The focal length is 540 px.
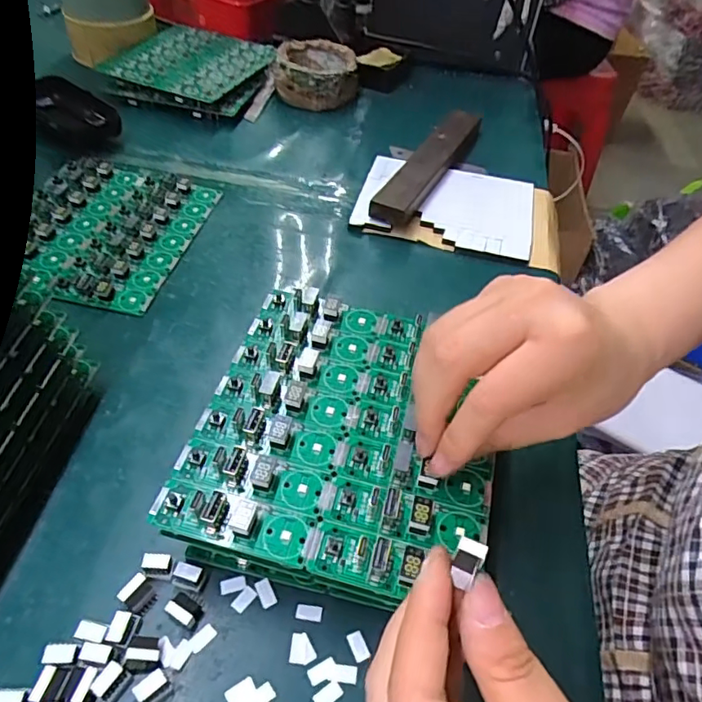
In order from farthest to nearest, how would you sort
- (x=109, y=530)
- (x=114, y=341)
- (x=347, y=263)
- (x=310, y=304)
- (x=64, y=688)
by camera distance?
(x=347, y=263) > (x=114, y=341) > (x=310, y=304) > (x=109, y=530) > (x=64, y=688)

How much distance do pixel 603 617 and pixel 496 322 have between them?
0.190 meters

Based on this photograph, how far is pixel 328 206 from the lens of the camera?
1.467 ft

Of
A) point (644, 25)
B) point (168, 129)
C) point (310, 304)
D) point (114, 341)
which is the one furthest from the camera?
point (644, 25)

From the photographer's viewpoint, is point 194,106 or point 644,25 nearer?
point 194,106

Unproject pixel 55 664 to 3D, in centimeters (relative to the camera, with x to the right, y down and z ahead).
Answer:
(-11.6, 12.3, 21.3)

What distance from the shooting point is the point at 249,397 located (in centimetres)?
26.5

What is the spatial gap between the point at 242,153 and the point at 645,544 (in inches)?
17.02

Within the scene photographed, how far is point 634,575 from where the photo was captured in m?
0.290

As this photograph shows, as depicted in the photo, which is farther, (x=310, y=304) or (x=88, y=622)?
(x=310, y=304)

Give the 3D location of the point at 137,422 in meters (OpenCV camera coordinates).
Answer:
(-0.118, 0.040, 0.300)

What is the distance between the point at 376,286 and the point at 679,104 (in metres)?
2.592

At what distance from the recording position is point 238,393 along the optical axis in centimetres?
26.6

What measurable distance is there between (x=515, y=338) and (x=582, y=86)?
1.410 m

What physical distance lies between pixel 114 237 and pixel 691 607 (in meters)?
0.390

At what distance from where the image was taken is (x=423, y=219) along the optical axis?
1.435 feet

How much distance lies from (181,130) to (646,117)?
2343 mm

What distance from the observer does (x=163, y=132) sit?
0.502 m

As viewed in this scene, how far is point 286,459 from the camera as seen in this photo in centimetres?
24.5

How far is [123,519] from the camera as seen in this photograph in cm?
26.2

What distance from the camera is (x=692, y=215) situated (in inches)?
42.49

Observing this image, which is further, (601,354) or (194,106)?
(194,106)

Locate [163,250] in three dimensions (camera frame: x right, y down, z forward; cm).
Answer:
(-13.6, -7.3, 39.5)
